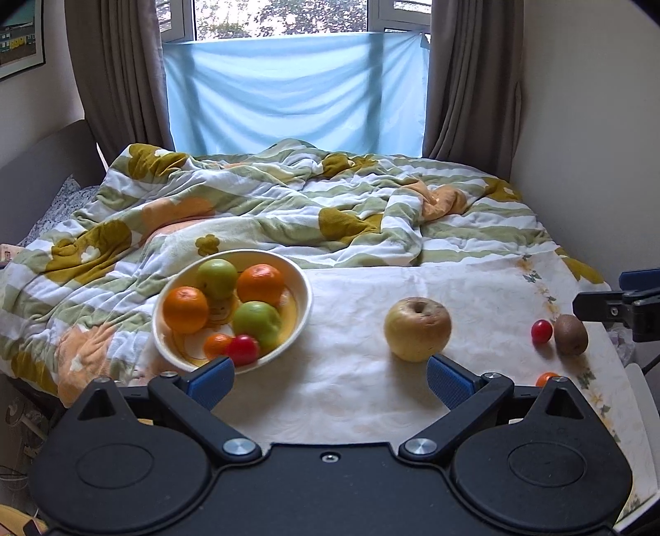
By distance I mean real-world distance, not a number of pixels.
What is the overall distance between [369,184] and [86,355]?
0.979m

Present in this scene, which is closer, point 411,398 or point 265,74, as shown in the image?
point 411,398

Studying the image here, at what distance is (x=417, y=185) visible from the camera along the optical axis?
3.037ft

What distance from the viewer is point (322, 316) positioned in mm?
362

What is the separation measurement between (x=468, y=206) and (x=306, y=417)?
88.0 cm

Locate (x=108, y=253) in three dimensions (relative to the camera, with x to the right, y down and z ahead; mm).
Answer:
(-669, -106, 749)

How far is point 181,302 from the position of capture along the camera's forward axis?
1.011 feet

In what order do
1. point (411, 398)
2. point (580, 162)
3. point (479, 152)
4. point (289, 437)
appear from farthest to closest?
point (479, 152)
point (580, 162)
point (411, 398)
point (289, 437)

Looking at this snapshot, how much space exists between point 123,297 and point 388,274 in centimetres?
62.6

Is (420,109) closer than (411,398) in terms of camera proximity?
No

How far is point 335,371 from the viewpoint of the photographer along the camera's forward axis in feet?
1.007

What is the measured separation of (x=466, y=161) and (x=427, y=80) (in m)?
0.438

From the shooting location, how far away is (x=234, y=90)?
119.5cm

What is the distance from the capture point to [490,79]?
3.250 ft

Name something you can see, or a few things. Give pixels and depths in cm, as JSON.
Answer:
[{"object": "white bowl", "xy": [303, 307], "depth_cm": 34.2}, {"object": "kiwi", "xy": [571, 334], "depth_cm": 29.0}, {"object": "pale floral cloth", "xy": [350, 396], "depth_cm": 28.7}, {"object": "small orange tomato", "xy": [216, 346], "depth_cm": 28.3}, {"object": "large yellow apple", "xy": [417, 328], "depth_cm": 28.0}, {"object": "red cherry tomato", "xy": [542, 331], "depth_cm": 31.2}]

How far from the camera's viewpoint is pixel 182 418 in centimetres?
7.0

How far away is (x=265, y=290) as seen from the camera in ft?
1.113

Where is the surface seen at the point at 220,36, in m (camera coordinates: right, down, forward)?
(-0.514, -1.182, 1.011)
